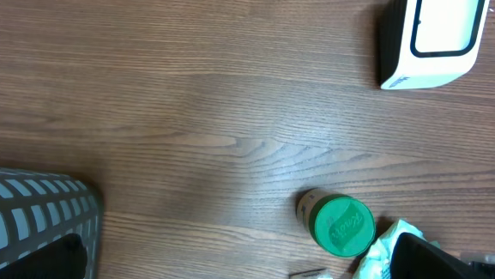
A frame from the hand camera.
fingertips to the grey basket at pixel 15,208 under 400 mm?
Yes

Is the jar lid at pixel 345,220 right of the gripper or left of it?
Right, as far as I can tell.

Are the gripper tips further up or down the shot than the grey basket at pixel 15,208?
The gripper tips are further down in the shot.

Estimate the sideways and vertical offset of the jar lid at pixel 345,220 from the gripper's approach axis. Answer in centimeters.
Move 13.3 cm right and 12.4 cm down.

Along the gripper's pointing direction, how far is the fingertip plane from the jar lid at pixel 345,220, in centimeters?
Estimated 16.4 cm.

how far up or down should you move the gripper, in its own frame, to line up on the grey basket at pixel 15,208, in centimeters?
You'd move 5.3 cm down.

